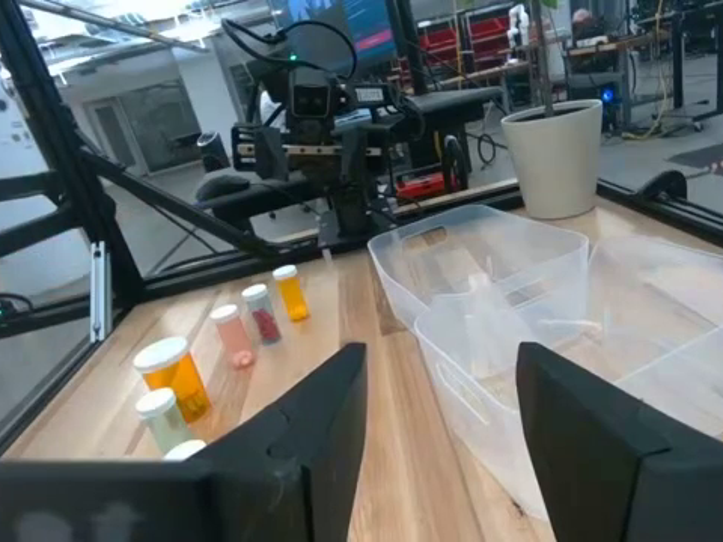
Can you tell how far pixel (130, 303) is from the camera, in cm? Just the number. -> 76.5
Quick sanity check: pixel (588, 351) more than 70cm out from the camera? (yes/no) -> No.
Distance from pixel (148, 273) to pixel (588, 351), in cm? Just the number. -> 72.3
Distance, pixel (130, 303) to pixel (387, 363), in cm? Just the number. -> 49.9
State how much farther from the camera pixel (619, 292) is than pixel (665, 372). In cm, please. Just the number. -> 19.9
How far is pixel (148, 273) from me, looking through this camera, in cm? Just the number. -> 85.2
